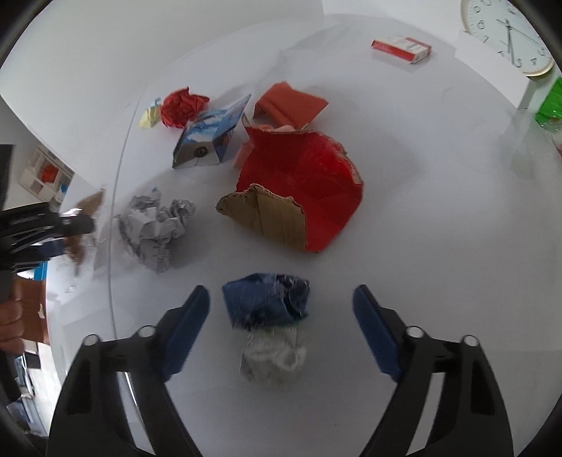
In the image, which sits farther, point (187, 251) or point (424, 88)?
point (424, 88)

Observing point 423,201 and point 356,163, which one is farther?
point 356,163

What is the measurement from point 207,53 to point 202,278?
527 mm

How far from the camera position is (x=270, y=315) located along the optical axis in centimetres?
11.2

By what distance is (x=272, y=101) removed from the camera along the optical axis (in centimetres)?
17.8

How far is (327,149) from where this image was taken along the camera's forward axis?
0.12m

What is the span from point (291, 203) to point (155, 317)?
0.461 ft

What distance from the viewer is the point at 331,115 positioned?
0.621ft

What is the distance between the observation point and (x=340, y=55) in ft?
0.82

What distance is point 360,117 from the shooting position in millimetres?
183

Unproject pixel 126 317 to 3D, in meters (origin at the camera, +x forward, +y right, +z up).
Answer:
(0.150, -0.141, -0.076)

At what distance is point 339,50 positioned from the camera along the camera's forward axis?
0.848ft

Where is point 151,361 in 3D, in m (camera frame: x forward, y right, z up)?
(0.054, -0.044, -0.043)

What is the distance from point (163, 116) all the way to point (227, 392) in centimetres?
28.4

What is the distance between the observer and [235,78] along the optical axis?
0.26 meters

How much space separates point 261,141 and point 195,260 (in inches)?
3.94

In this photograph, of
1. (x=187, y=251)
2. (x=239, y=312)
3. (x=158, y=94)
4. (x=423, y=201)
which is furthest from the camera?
(x=158, y=94)
